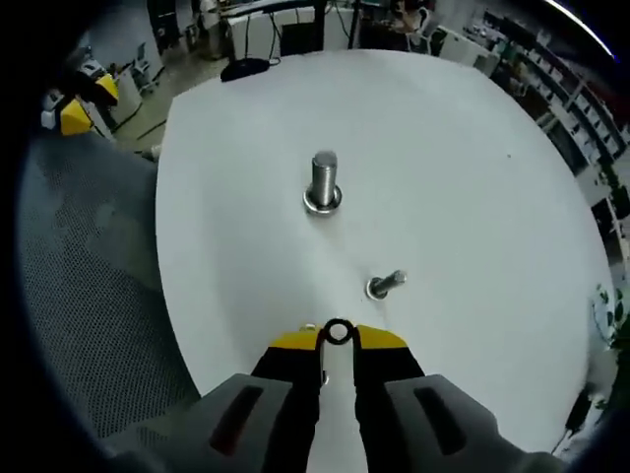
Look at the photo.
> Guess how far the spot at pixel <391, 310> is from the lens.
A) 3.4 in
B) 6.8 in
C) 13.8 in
B)
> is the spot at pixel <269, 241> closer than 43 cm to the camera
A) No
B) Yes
B)
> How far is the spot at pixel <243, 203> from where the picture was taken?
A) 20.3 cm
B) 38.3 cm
A)
